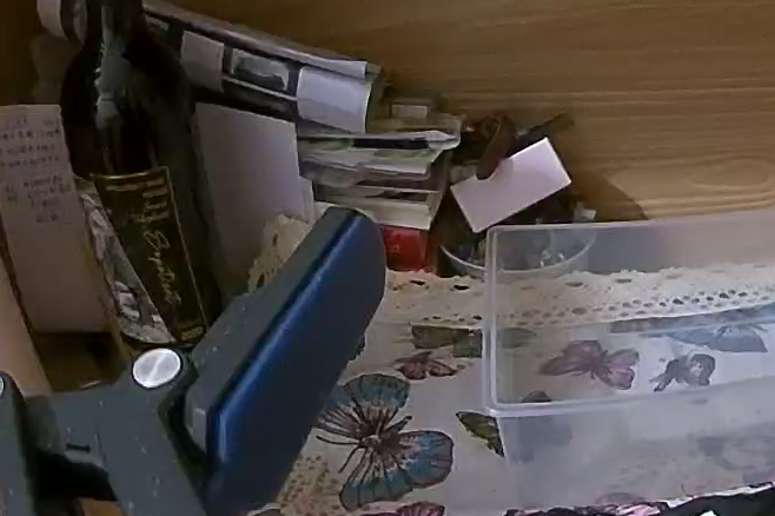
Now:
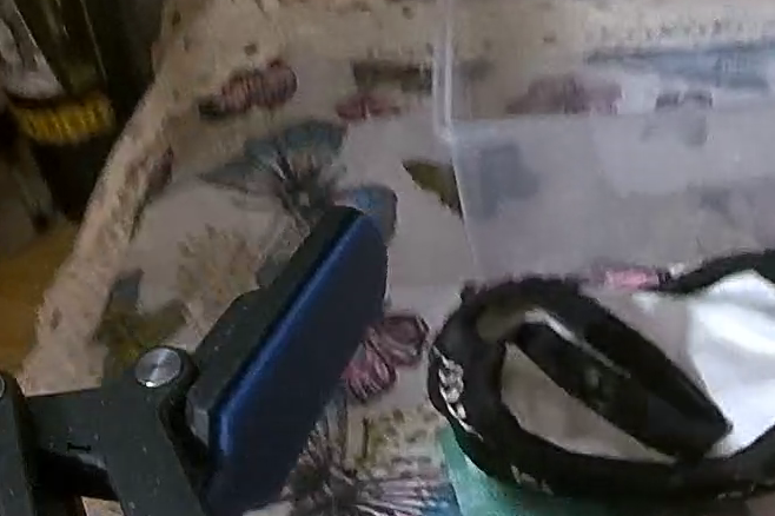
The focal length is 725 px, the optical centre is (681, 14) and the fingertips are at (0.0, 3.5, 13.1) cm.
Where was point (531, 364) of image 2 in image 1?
out of view
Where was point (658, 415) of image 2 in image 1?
out of view
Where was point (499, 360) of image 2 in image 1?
out of view
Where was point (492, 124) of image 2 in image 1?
[531, 383]
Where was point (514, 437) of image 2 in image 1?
out of view
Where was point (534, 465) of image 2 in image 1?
out of view
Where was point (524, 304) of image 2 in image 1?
out of view
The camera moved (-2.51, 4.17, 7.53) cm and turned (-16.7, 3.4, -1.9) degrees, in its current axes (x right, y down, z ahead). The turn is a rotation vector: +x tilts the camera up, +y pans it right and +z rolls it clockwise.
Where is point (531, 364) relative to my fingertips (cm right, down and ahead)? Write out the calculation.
Match in image 1: out of view, so can't triangulate
Depth ≈ 15.4 cm
Right of the camera ≈ -3.5 cm
Down from the camera ≈ 8.3 cm
Offset = (right, down, depth) − fingertips = (-3.5, 8.3, 15.4) − (0.0, 3.5, 13.1) = (-3.5, 4.8, 2.3) cm
Between the fingers? no
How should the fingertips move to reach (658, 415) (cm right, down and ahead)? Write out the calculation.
Match in image 1: out of view, so can't triangulate
Depth ≈ 14.0 cm
Right of the camera ≈ -0.5 cm
Down from the camera ≈ 8.7 cm
Offset = (right, down, depth) − fingertips = (-0.5, 8.7, 14.0) − (0.0, 3.5, 13.1) = (-0.5, 5.2, 0.9) cm
Between the fingers? no
